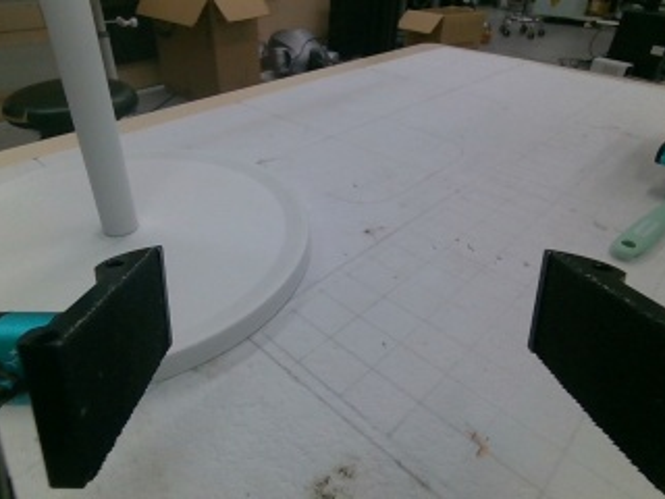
How distant is the white round-based pole stand seen at (115,146) from the surface at (204,90)? Give it in mm. -> ~2312 millimetres
What's the distance from my viewpoint to the white round-based pole stand seen at (115,146)? Give it in mm. -> 217 millimetres.
Is the surface at (628,337) more remote from the camera than the surface at (204,90)? (Y/N) -> N
Hey, which is nearer the camera, the surface at (77,34) or the surface at (589,364)? -> Pretty sure it's the surface at (589,364).
Could you estimate how far the surface at (616,38) is from the camera? Give it in mm. -> The surface at (616,38) sits about 2662 millimetres away.
